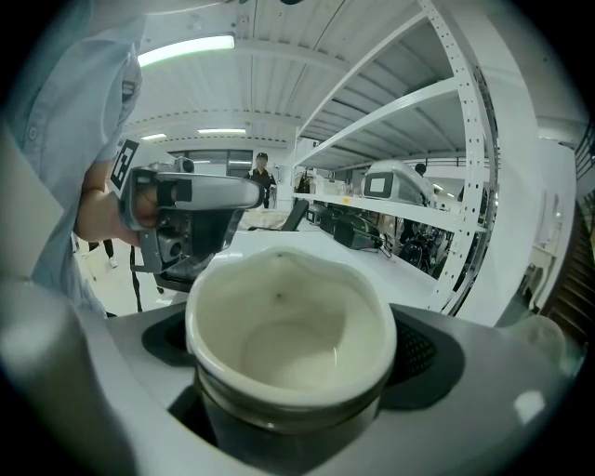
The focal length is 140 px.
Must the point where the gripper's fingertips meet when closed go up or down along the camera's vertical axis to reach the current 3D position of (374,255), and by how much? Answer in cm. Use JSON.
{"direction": "down", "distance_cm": 9.7}

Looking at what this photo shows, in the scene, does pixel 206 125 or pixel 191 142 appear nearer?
pixel 206 125

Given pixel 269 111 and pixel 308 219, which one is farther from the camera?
pixel 269 111

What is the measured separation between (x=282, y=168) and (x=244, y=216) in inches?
147.26

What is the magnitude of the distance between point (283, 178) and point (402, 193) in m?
4.58

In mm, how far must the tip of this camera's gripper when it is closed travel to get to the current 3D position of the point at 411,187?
825

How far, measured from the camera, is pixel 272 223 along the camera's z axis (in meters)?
1.64

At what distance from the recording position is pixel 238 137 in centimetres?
405.0

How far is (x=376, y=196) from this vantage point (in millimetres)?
723

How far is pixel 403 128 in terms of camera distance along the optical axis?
51.5 centimetres

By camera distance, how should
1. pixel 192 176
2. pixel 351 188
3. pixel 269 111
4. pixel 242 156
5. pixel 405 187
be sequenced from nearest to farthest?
pixel 192 176, pixel 405 187, pixel 351 188, pixel 269 111, pixel 242 156

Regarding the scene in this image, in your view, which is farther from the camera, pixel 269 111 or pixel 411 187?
pixel 269 111

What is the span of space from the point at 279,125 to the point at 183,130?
9.846ft

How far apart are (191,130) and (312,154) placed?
4.62 metres

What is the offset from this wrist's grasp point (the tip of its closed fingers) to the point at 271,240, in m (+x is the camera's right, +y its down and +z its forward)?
(-0.053, -0.041, 0.251)

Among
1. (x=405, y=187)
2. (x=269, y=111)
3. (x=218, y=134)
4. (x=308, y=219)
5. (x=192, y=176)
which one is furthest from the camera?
(x=218, y=134)

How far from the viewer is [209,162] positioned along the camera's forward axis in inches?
169.08

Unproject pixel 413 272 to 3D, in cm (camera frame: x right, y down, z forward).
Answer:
(77.0, 24.4, 74.5)

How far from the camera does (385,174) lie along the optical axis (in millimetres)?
642

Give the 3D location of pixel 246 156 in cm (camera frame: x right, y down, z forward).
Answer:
(-173.7, -283.8, 451.6)

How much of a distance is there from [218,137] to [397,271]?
5899 millimetres

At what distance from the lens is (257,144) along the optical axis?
435.3 cm

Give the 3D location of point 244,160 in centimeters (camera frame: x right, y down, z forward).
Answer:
(-183.8, -270.5, 453.5)

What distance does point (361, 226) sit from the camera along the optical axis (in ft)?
3.31

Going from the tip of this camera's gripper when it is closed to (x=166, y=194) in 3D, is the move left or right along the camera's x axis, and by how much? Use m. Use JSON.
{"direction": "left", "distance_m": 0.107}

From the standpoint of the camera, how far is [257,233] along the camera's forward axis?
391mm

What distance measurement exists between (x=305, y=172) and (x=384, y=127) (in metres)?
4.41
